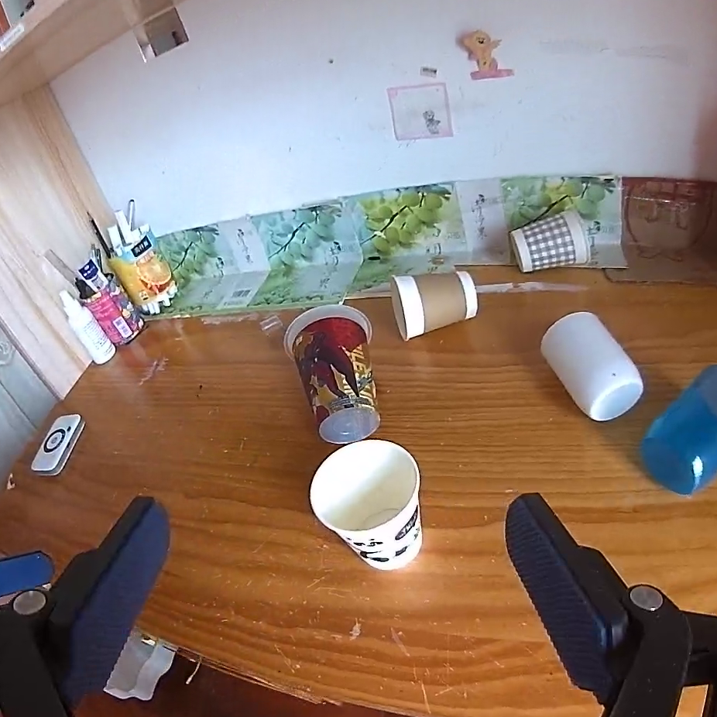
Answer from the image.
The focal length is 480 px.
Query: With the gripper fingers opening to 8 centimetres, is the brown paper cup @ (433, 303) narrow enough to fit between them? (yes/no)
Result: Yes
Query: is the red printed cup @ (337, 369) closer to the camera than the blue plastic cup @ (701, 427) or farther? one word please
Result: farther
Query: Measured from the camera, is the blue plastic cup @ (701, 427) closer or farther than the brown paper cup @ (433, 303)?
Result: closer
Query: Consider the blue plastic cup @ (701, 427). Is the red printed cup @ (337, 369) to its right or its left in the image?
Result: left
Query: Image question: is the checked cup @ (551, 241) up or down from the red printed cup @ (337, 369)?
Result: up
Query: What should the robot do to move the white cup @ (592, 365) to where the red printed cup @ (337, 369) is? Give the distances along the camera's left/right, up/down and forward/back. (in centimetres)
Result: 20.9 left, then 0.3 down, then 6.8 forward
